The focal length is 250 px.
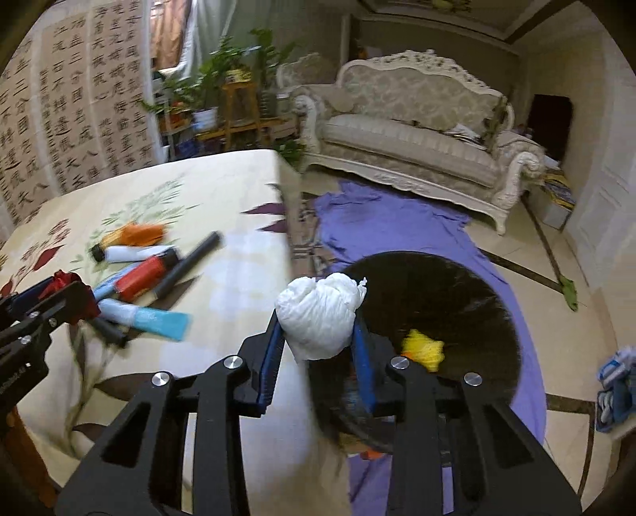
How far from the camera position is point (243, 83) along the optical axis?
1137 millimetres

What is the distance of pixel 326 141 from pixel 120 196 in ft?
5.164

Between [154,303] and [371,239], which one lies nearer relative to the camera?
[154,303]

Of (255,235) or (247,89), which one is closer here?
(255,235)

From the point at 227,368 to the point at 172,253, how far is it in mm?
170

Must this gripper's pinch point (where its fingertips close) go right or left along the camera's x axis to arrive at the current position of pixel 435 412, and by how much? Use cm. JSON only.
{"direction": "right", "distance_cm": 3.1}

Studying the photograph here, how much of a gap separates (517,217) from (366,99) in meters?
1.736

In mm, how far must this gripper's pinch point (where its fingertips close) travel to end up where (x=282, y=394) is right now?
54

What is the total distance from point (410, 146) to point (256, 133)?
0.985 meters

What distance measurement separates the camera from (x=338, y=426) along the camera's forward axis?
18.0cm

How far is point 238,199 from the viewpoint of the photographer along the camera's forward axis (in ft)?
0.995

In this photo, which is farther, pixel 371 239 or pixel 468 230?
pixel 468 230

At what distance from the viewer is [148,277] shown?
0.587 feet

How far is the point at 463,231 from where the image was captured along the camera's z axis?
1.369m

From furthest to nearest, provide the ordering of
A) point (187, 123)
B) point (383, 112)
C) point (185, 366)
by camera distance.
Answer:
point (383, 112), point (187, 123), point (185, 366)

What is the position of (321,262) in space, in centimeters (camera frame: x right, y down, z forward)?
(1.5, 2.8, 111.6)

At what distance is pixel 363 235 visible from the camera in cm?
128.1

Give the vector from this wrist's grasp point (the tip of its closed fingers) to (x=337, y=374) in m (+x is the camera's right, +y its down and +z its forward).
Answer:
(0.020, 0.091, 0.113)

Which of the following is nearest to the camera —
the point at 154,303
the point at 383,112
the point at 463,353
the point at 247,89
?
the point at 154,303

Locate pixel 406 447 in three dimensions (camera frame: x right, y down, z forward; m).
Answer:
(0.021, 0.046, 0.042)

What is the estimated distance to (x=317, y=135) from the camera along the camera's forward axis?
5.420ft

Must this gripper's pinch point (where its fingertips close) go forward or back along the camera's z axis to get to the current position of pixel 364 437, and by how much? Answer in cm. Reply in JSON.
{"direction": "forward", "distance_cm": 3.6}

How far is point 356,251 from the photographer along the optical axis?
1180 millimetres

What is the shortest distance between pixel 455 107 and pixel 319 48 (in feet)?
9.727

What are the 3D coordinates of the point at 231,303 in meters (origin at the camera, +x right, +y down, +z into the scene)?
(-0.069, 0.037, 0.182)

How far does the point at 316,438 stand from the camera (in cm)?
12.0

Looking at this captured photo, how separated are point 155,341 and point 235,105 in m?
1.518
